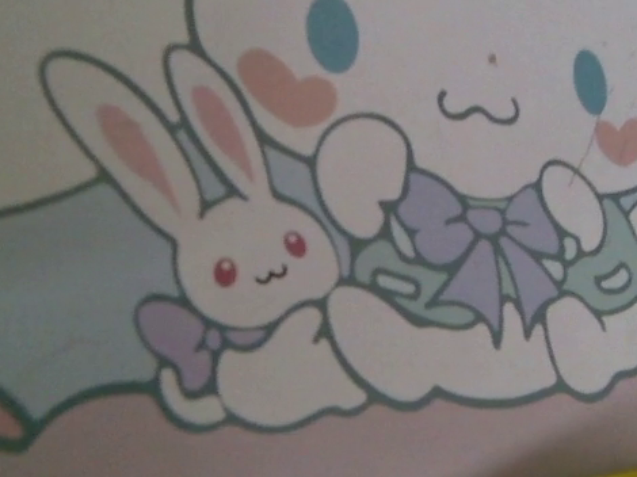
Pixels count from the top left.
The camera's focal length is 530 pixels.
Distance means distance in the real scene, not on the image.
[request] how far is it the spot at pixel [396, 426] to the spot at pixel [484, 439]
[reply] Close to 12 millimetres.
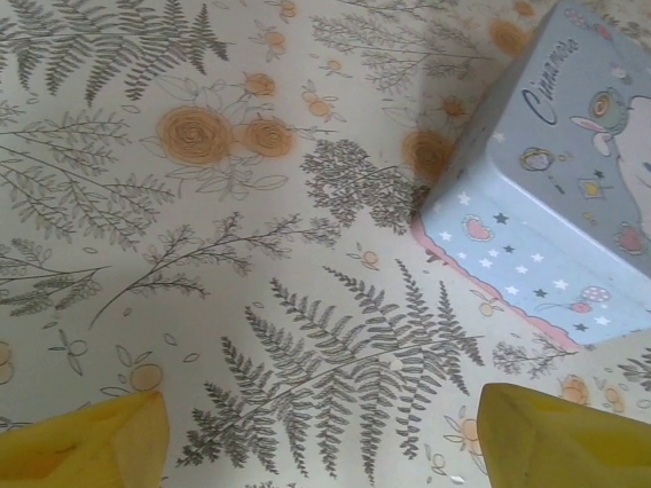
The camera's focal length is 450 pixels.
[request] how far is it the spot at pixel [16, 217] to the spot at pixel [116, 202]
[reply] Close to 42 millimetres.
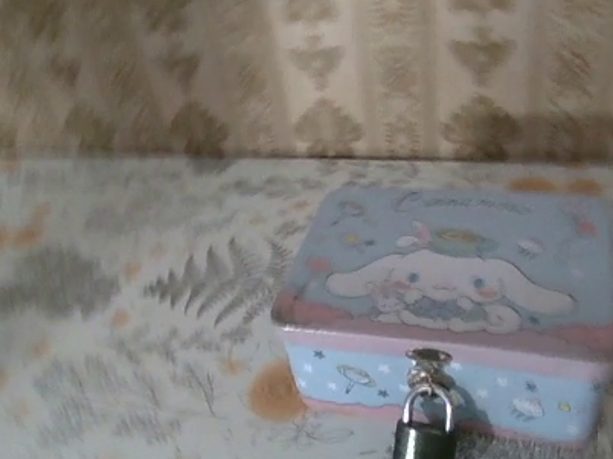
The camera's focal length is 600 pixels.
[request] how far is it the spot at pixel [610, 176] to the spot at pixel [494, 410]
[reply] Close to 273 millimetres.
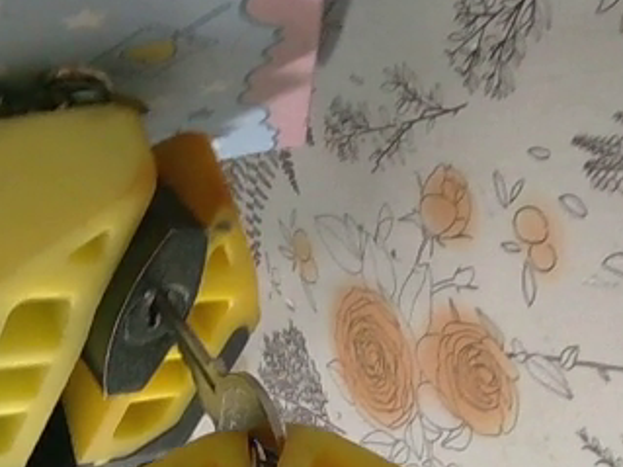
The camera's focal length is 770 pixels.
[request] how far is it the spot at pixel [399, 98] to the spot at pixel [352, 10]
[reply] Close to 29 millimetres.
